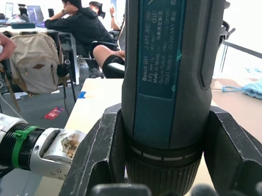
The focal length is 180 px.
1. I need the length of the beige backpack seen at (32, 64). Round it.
40 cm
